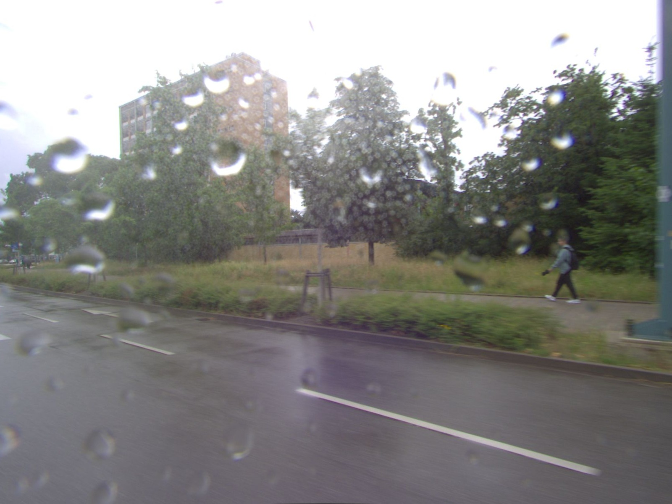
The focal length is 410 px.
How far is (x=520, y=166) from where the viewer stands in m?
22.0

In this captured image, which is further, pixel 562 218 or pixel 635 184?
pixel 562 218

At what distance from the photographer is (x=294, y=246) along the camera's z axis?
38779 millimetres

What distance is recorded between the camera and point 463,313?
290 inches

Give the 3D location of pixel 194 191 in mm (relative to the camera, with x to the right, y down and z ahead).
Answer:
(-11128, -4547, 32170)

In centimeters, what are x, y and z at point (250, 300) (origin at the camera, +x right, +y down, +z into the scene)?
(-224, 122, 1066)

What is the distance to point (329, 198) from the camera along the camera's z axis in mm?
10345

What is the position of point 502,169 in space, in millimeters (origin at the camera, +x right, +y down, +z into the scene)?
(8951, -4309, 22671)

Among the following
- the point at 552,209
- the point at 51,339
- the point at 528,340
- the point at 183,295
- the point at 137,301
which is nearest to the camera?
the point at 528,340

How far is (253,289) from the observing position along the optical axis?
1161cm

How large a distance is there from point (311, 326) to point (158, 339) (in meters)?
3.11

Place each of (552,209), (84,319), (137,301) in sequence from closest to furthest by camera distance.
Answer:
1. (84,319)
2. (137,301)
3. (552,209)

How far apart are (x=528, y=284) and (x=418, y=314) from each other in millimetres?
7188

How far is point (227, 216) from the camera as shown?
32.8 meters

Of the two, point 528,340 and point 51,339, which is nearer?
point 528,340

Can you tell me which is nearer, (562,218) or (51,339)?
(51,339)

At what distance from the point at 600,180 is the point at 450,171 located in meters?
8.68

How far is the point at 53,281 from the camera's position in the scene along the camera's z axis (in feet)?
67.1

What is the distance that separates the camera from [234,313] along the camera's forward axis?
429 inches

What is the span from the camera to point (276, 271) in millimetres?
20727

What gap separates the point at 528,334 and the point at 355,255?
93.7 feet

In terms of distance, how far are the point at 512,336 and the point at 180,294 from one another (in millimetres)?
9659

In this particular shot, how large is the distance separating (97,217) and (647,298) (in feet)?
65.4
